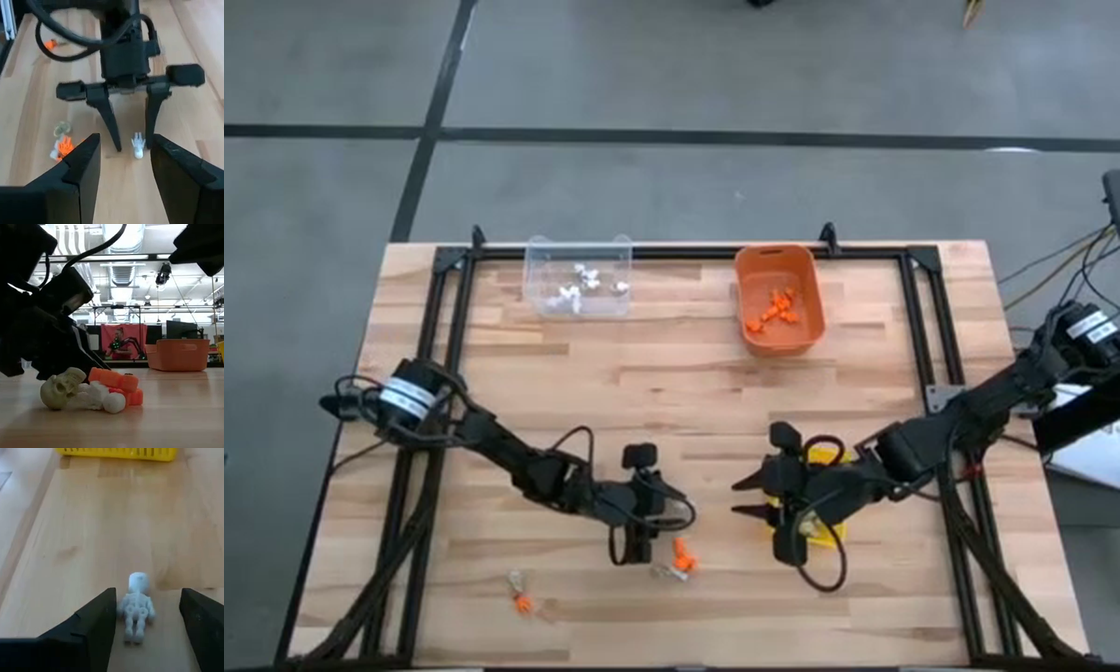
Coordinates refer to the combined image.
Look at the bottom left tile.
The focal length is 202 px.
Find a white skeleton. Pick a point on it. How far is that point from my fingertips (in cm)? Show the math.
Where the fingertips would meet: pixel (150, 597), depth: about 11.0 cm
White skeleton: pixel (136, 607), depth: about 10.3 cm
Ahead = object depth - fingertip depth = 10.3 - 11.0 = -0.7 cm
Right of the fingertips: about -0.8 cm
Down from the fingertips: about 0.4 cm
Total distance = sqrt(ahead^2 + right^2 + down^2) = sqrt((-0.7)^2 + (-0.8)^2 + 0.4^2) = 1.1 cm
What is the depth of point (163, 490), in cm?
17.2
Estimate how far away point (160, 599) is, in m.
0.112
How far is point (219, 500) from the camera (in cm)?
16.1
